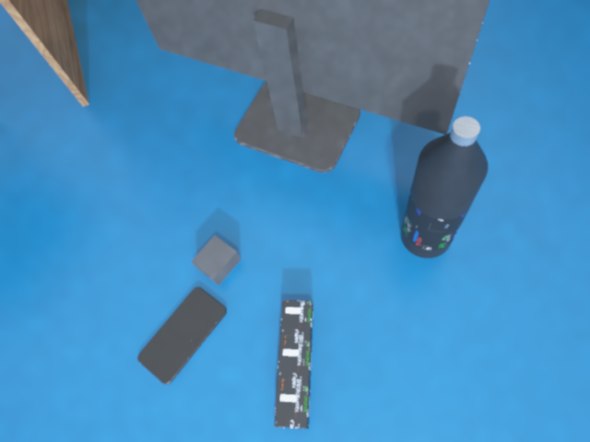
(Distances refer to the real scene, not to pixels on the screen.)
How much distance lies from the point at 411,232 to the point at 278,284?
0.240 metres

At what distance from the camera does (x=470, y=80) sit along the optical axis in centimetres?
94.6

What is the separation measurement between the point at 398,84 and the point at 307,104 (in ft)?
0.909

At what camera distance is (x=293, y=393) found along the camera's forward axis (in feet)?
2.273

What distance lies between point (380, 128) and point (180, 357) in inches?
22.10

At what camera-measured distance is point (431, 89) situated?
688 mm

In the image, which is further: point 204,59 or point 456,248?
point 204,59

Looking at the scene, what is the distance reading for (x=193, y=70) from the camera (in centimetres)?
103.6

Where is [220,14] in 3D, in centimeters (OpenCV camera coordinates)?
(-11.9, -33.1, 74.8)

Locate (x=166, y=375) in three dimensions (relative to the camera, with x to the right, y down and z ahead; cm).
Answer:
(-20.7, 24.8, 75.1)

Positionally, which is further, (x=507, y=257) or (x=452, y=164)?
(x=507, y=257)

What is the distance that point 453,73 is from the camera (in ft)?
2.112

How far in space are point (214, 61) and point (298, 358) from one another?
21.77 inches

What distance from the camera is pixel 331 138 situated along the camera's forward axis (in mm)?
909

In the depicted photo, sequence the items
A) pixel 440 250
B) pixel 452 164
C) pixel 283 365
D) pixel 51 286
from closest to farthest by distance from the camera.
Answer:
pixel 452 164 → pixel 283 365 → pixel 440 250 → pixel 51 286

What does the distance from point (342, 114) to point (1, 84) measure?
31.27 inches

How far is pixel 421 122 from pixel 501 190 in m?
0.209

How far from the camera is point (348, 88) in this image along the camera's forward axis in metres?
0.769

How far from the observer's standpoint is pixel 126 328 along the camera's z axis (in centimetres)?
80.0

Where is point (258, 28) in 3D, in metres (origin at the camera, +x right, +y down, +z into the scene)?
(-0.054, -0.288, 0.697)

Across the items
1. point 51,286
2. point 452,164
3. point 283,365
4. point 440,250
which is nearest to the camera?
point 452,164

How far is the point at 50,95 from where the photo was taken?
1.049 meters
